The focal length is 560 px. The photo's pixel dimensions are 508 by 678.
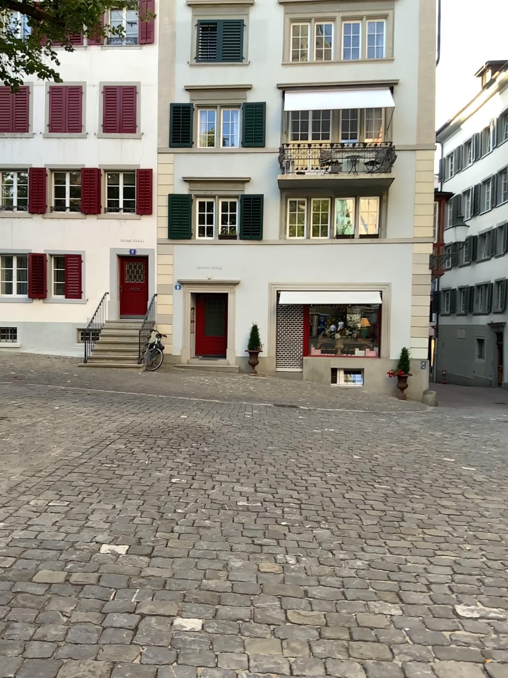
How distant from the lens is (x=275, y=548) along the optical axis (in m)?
3.36

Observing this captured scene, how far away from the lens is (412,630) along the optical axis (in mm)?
2527

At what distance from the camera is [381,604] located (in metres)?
2.75

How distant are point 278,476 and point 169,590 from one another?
90.3 inches

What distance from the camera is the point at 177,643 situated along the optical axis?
90.1 inches

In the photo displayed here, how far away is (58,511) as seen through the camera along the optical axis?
12.2 feet

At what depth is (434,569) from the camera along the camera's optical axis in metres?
3.21

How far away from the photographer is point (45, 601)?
2.59m

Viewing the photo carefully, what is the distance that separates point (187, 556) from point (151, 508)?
0.82m

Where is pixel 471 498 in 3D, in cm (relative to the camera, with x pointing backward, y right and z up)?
(-473, 183, -140)

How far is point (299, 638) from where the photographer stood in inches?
93.3

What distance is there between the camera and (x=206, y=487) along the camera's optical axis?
4.50m

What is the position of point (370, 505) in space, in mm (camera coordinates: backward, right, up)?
(-4348, 906, -1343)

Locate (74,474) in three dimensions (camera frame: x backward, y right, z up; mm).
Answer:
(-4504, -1429, -1137)
